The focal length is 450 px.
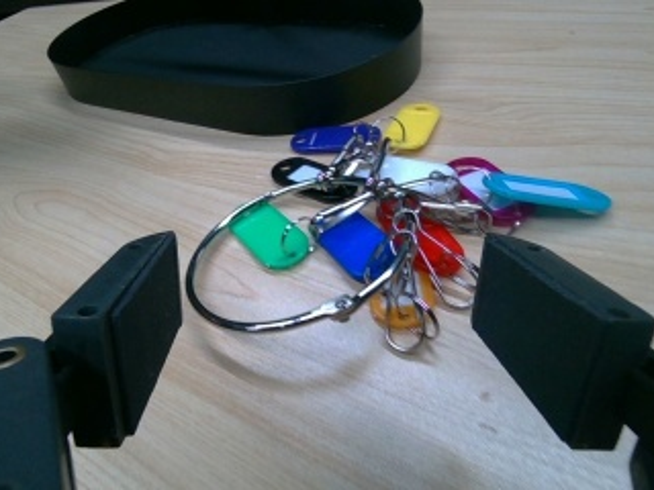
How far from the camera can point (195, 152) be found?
24.6 cm

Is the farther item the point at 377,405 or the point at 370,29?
the point at 370,29

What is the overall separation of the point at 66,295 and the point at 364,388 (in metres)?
0.13

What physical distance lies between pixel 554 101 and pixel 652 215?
0.09 metres

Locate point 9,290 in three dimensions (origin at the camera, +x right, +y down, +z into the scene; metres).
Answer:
(-0.143, 0.021, 0.187)

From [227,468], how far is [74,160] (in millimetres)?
216

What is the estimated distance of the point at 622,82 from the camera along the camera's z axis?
0.24 metres

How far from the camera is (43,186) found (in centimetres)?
24.2

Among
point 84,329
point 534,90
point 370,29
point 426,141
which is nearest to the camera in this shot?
point 84,329

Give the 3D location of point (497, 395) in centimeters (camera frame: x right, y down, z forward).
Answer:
(4.9, 4.4, 13.3)

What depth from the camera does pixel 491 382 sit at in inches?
5.36

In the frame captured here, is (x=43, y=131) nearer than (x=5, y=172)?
No

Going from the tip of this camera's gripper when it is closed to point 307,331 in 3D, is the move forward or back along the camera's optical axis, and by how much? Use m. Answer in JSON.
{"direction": "forward", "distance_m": 0.043}

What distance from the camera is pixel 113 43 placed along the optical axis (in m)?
0.39

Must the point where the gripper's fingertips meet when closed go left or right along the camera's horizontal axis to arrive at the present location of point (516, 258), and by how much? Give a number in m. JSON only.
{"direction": "right", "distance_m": 0.037}

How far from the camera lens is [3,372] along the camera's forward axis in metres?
0.06

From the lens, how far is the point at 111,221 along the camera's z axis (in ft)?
0.70

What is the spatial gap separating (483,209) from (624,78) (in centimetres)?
13.9

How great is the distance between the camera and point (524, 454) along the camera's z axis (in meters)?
0.12

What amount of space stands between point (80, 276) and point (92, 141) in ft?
0.40

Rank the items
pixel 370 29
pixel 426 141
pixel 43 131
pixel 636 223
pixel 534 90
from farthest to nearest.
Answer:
pixel 370 29, pixel 43 131, pixel 534 90, pixel 426 141, pixel 636 223

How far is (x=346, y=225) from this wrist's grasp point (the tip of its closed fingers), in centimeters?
7.1

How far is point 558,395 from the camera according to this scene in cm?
7.6

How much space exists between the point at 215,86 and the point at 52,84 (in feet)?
0.66

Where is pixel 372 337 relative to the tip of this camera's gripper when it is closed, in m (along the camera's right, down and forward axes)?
(0.015, 0.025, 0.038)

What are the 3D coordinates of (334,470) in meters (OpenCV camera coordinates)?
(0.002, 0.063, 0.123)
